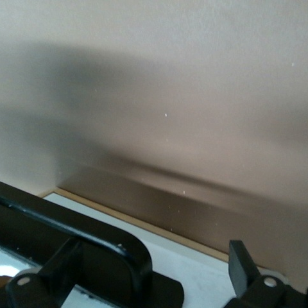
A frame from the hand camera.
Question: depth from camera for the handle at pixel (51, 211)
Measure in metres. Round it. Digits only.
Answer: 0.16

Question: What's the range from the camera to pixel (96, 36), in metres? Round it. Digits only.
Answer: 0.28

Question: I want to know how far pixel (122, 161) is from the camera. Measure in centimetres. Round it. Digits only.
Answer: 32

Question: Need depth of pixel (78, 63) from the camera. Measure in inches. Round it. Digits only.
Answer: 12

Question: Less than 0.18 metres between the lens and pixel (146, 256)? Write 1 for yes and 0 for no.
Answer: 1

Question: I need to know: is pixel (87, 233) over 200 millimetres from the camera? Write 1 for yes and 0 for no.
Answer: 0

